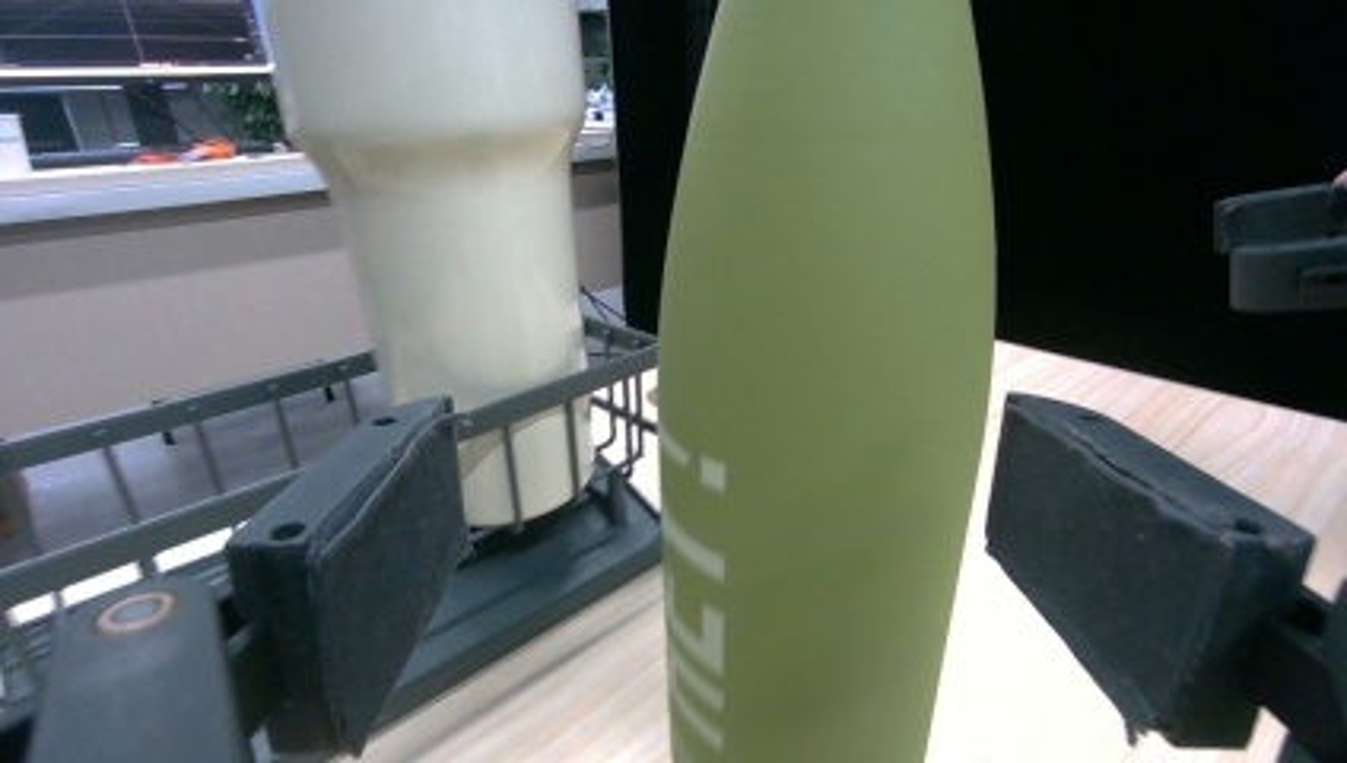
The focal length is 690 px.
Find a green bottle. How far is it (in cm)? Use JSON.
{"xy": [830, 278], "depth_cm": 11.4}
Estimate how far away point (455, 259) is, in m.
0.223
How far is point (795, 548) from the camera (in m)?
0.131
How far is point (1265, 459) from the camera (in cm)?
38.1
